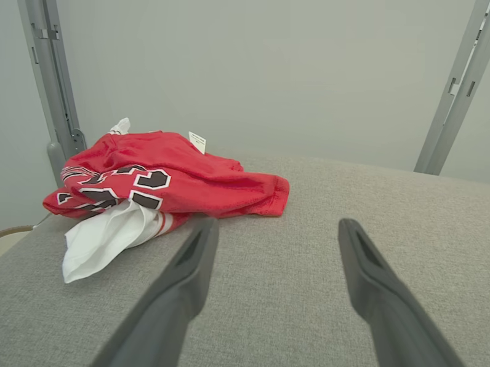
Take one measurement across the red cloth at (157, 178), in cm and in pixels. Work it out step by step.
True size ~ 24.7 cm
Endpoints: (64, 168), (288, 193)
Size in the image = sqrt((288 - 64)**2 + (193 - 168)**2) = 225 px
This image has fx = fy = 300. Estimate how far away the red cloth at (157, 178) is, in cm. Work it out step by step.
Distance from the camera = focal length * true size / size in the image = 300 * 24.7 / 225 = 32.9 cm
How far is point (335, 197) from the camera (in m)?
0.393
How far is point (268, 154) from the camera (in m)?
0.514
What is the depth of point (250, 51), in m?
0.718
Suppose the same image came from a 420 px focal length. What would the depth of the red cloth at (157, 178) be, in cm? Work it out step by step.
Distance from the camera = focal length * true size / size in the image = 420 * 24.7 / 225 = 46.1 cm
